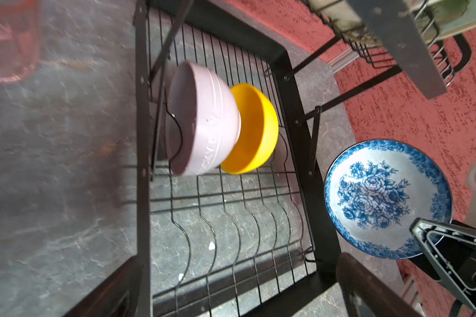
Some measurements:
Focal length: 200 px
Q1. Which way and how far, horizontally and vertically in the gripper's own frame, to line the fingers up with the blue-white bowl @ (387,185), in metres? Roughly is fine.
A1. Right: 0.18m, down: 0.05m.

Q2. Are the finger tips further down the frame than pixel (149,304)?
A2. No.

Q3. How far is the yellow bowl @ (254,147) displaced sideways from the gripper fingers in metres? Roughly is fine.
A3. Right: 0.02m.

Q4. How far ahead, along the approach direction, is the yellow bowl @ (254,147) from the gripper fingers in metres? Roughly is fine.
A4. 0.14m.

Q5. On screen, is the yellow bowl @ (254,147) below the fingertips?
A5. No.

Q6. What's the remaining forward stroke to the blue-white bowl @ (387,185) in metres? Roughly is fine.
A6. 0.14m.

